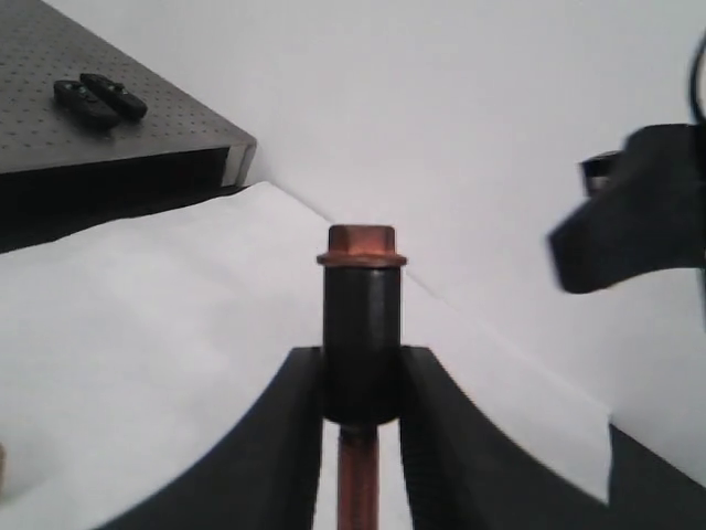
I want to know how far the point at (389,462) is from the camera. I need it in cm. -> Approx. 49.4 cm
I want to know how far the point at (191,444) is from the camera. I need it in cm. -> Approx. 42.5 cm
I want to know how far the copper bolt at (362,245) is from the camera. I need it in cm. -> Approx. 11.9 cm
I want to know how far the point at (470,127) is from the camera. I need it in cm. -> Approx. 69.5 cm
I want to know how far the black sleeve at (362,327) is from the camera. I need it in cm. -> Approx. 11.5 cm
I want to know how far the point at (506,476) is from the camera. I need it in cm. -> Approx. 7.0 cm
